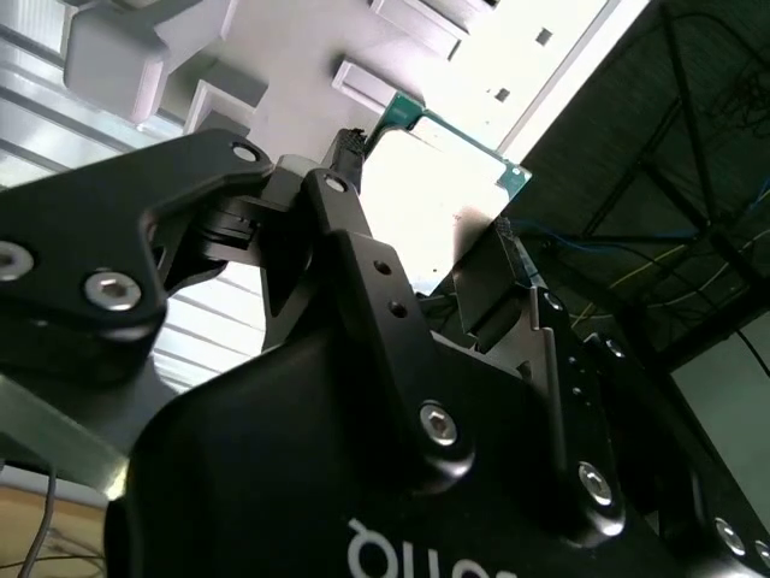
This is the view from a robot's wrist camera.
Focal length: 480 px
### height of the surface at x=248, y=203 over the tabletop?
about 21.9 cm

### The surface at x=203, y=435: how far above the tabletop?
about 27.6 cm

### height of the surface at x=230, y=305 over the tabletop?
about 0.0 cm

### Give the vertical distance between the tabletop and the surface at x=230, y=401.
about 26.9 cm

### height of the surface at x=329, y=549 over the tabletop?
about 28.6 cm

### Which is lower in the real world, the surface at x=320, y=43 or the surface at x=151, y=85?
the surface at x=320, y=43

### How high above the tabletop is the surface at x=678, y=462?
about 25.3 cm

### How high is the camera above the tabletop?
about 30.8 cm

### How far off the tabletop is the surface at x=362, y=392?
about 26.2 cm

